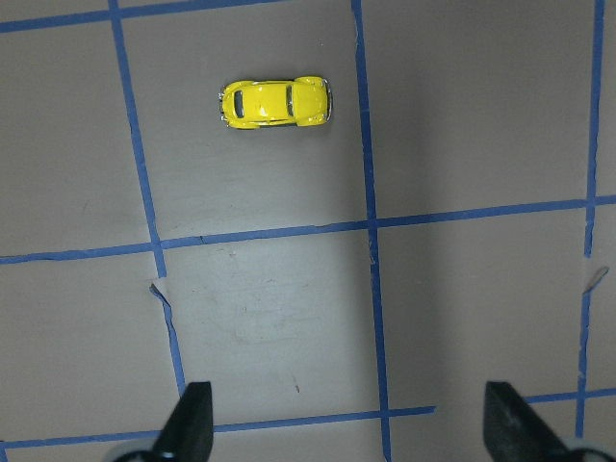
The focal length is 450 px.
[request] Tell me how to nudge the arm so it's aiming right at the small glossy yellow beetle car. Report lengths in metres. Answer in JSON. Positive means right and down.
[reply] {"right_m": -0.024, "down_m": -0.154}
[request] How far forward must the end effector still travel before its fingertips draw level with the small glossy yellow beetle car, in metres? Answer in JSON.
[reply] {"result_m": 0.297}
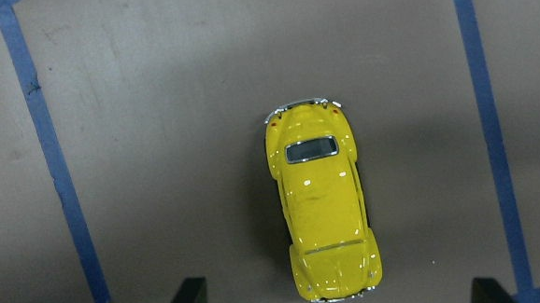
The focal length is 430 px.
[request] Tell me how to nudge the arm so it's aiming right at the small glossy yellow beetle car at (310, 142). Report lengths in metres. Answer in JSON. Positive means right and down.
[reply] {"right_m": -0.008, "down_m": -0.047}
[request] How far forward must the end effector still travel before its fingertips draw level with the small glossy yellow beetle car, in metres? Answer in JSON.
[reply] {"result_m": 0.059}
